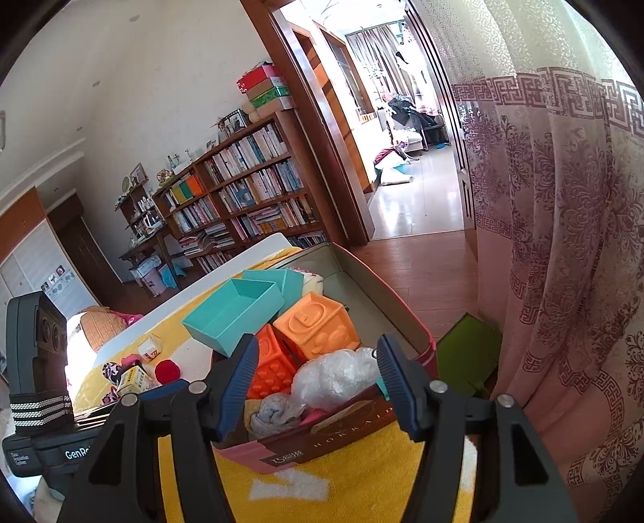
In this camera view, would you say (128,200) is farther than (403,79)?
No

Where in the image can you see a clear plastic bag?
(338, 374)

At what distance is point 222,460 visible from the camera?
0.580 feet

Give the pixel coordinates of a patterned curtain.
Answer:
(564, 241)

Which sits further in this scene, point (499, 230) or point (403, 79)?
point (403, 79)

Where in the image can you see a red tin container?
(423, 346)

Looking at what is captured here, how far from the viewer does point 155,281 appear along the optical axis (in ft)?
9.066

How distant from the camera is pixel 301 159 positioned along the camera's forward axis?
1.381 m

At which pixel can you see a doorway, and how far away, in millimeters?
(403,161), 2798 millimeters

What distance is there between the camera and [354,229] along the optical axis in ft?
5.788

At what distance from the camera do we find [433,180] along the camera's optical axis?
2478 millimetres

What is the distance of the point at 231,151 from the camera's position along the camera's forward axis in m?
1.487

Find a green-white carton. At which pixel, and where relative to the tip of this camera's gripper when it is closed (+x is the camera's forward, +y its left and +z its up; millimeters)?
(135, 380), offset (136, 265, -117)

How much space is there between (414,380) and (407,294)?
1.274 metres

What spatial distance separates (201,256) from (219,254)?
269mm

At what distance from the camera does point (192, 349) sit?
1.197 feet

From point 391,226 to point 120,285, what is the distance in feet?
15.597

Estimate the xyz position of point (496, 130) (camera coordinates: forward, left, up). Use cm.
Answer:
(44.9, -48.0, 38.8)

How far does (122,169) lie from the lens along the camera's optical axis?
2.155 metres

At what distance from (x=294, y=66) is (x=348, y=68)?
2755 millimetres

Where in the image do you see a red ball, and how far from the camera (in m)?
[166, 371], 0.298 m

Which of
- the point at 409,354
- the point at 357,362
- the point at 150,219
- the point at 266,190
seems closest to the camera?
the point at 357,362

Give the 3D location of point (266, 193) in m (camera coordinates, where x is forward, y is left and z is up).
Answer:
(1.624, 0.350, 0.568)
